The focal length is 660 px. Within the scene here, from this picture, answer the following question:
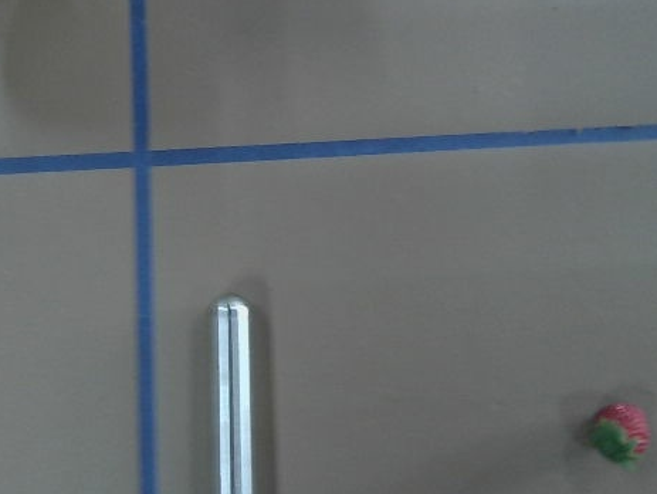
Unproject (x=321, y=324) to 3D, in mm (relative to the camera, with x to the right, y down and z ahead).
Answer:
(-4, 45, 384)

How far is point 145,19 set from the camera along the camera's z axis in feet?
1.267

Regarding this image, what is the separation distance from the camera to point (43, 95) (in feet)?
1.243

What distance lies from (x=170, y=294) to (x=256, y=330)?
53 mm

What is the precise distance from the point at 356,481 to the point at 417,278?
121mm

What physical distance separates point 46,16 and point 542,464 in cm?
39.1

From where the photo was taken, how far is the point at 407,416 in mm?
385

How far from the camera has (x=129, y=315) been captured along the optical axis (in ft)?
1.235

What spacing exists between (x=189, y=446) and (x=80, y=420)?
63mm

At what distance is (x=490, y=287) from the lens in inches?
15.43

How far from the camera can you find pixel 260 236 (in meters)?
0.384

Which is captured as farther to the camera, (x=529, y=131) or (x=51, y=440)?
(x=529, y=131)

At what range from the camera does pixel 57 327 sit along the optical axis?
1.226 feet

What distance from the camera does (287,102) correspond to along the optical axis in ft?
1.274

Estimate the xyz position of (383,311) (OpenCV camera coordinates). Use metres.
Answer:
(0.032, 0.038, 0.387)

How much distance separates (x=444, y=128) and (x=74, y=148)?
21.8cm

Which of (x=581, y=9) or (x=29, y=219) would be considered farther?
(x=581, y=9)

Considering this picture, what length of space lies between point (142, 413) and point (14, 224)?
0.428 feet

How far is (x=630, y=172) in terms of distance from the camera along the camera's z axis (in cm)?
40.1

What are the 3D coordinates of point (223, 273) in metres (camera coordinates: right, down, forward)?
(-0.061, 0.015, 0.381)
